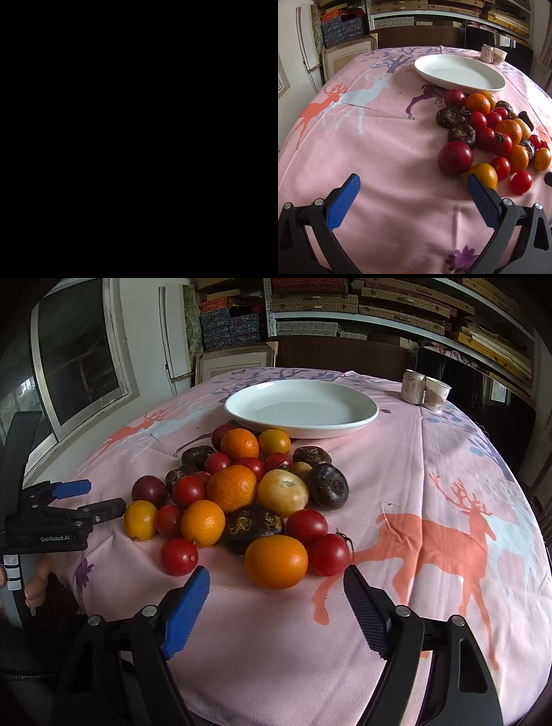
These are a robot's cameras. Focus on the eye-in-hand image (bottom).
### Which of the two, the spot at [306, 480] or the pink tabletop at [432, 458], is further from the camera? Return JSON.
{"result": "pink tabletop at [432, 458]"}

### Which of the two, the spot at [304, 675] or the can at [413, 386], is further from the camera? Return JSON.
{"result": "can at [413, 386]"}

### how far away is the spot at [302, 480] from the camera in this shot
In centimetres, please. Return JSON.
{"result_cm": 18.4}

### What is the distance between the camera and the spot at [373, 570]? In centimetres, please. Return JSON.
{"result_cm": 14.2}

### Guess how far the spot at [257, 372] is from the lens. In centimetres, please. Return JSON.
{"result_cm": 62.4}

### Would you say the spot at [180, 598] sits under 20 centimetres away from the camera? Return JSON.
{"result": true}

